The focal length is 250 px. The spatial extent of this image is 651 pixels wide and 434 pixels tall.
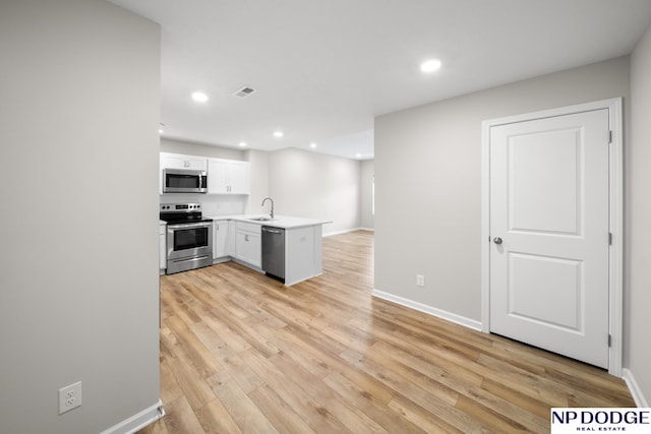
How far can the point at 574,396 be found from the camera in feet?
5.63

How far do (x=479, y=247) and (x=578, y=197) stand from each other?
0.86 m

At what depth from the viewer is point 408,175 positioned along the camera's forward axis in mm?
3074

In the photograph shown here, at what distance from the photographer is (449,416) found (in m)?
1.55

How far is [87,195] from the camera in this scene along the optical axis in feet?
4.33

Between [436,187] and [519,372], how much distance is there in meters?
1.80

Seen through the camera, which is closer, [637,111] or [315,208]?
[637,111]

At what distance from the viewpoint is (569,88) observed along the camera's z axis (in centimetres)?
209

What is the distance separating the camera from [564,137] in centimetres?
211

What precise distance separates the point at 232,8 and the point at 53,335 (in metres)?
2.01

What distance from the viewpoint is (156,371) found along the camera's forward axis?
1571 mm

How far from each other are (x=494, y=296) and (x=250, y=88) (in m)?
3.25

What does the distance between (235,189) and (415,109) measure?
4125 mm

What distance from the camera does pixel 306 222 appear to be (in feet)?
14.1

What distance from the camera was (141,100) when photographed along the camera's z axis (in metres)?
1.47

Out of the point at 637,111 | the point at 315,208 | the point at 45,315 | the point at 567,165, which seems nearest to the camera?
the point at 45,315

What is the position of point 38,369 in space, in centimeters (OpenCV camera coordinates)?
(-139, 74, 121)

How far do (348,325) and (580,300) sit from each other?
2.02 meters

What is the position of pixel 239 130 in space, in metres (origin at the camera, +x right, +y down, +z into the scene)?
(-1.47, -1.48, 4.28)

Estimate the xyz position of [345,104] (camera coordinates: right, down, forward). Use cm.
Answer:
(24, -135, 300)

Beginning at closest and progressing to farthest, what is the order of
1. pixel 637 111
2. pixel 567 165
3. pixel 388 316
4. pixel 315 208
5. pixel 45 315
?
1. pixel 45 315
2. pixel 637 111
3. pixel 567 165
4. pixel 388 316
5. pixel 315 208

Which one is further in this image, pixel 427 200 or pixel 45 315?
pixel 427 200

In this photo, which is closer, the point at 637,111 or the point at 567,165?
the point at 637,111
